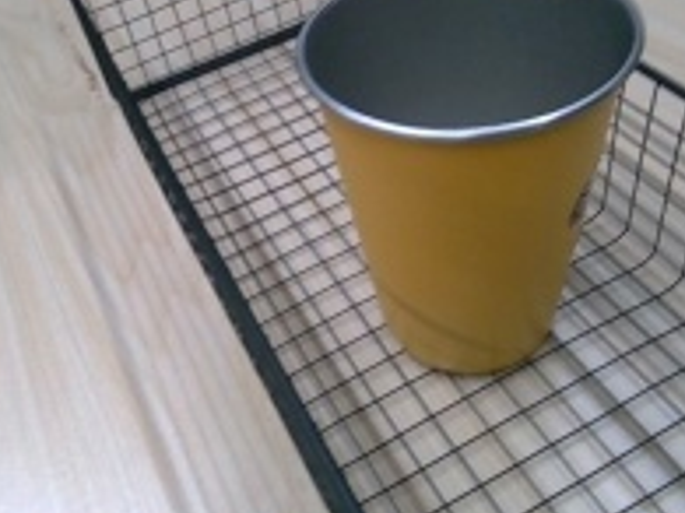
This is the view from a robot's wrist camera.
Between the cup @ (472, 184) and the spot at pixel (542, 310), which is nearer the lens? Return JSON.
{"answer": "cup @ (472, 184)"}
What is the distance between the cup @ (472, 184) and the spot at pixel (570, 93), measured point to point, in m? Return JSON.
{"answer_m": 0.072}
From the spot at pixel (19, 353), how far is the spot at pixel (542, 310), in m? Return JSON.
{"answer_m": 0.194}
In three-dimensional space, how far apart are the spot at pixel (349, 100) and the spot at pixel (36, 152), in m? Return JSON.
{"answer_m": 0.211}
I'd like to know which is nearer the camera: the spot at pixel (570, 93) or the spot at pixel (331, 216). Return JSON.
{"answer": "spot at pixel (570, 93)"}
